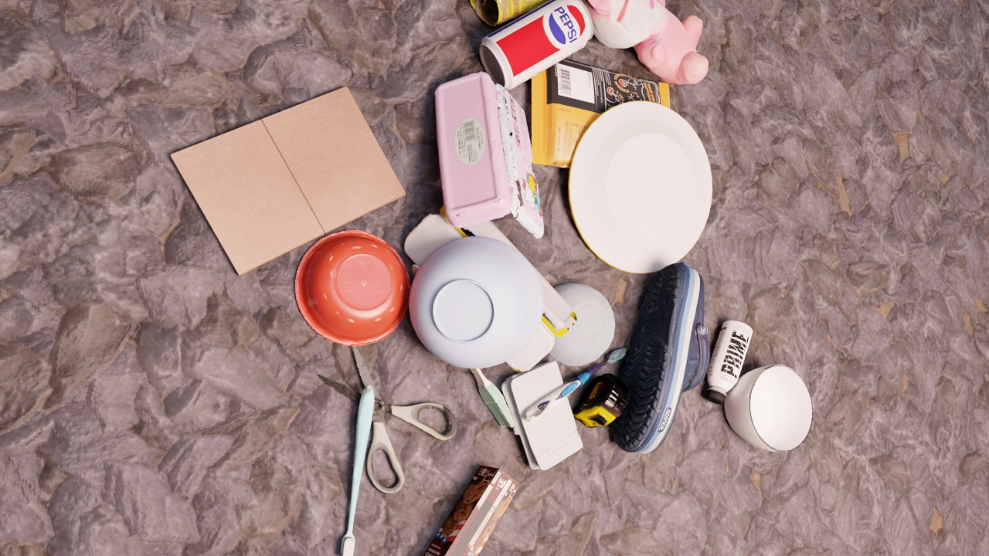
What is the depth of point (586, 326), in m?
0.864
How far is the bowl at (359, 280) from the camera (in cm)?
77.0
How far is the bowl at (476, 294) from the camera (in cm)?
75.8
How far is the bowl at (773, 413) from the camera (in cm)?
96.7
